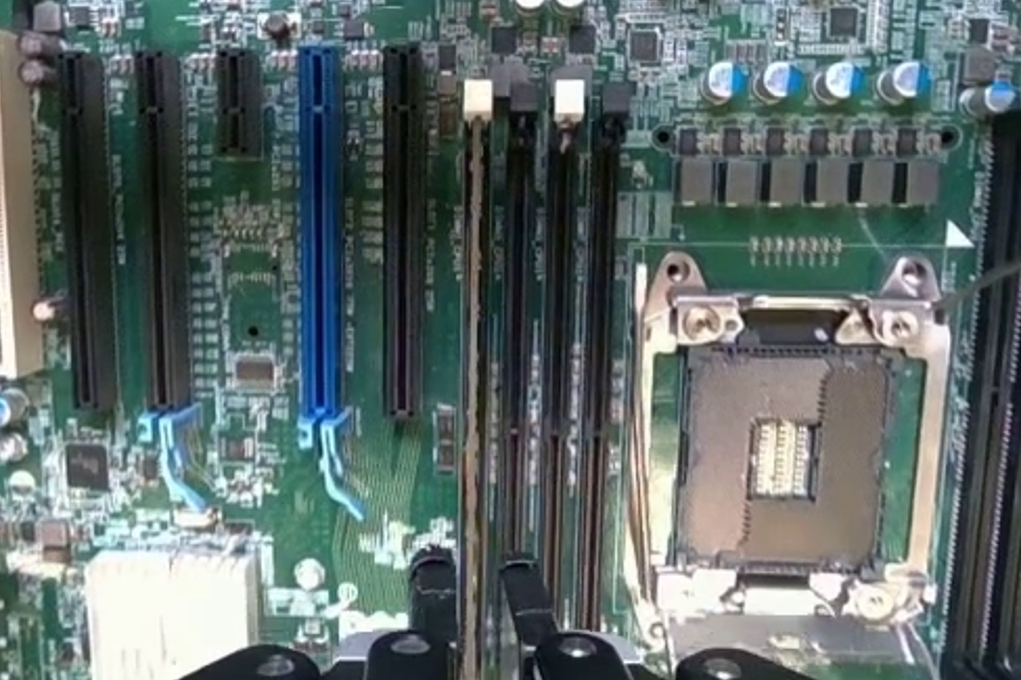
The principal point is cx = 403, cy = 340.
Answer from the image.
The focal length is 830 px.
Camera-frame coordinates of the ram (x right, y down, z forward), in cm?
(1.7, 0.8, 20.7)
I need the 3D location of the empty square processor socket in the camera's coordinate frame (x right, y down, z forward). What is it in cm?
(9.4, 3.0, 20.5)
